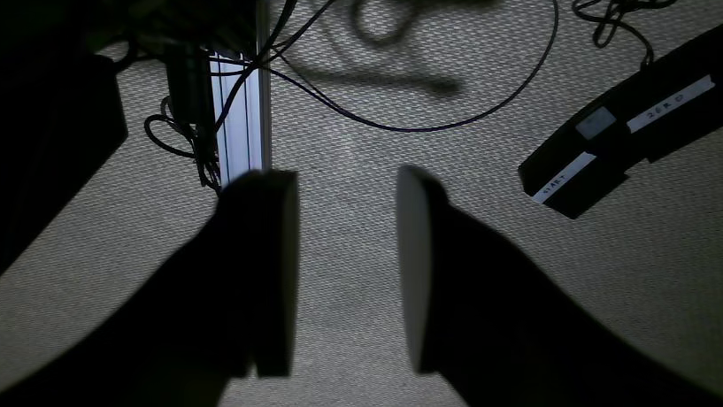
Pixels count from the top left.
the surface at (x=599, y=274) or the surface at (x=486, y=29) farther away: The surface at (x=599, y=274).
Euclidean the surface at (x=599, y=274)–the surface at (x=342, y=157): 442 millimetres.
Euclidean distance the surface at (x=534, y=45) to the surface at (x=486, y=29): 63 millimetres.
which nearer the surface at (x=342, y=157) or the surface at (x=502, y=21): The surface at (x=502, y=21).
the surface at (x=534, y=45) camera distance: 593 millimetres.
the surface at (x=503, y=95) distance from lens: 630 millimetres.
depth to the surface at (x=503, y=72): 613 millimetres.
